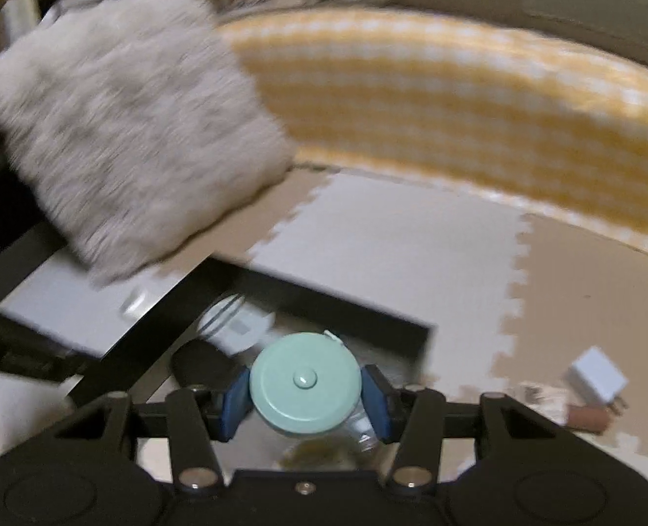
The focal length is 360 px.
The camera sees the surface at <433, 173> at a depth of 49 cm.
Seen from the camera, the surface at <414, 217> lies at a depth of 44 cm.
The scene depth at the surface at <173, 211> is 40 cm.
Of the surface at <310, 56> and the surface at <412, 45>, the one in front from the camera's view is the surface at <412, 45>.
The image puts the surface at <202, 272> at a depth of 30 cm.
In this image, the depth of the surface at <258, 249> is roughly 42 cm.
